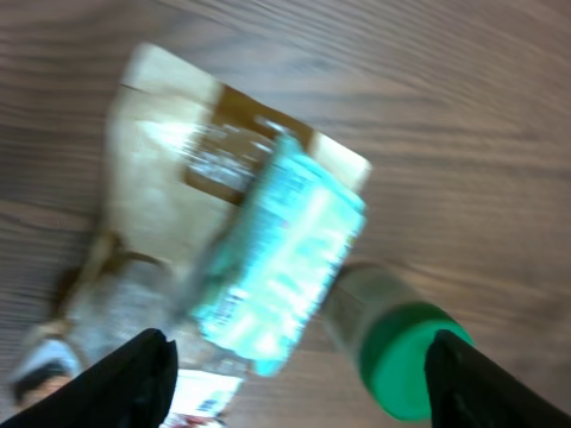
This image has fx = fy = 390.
What about the teal packet, within 300 millimeters of the jaw tips? Answer: Yep.
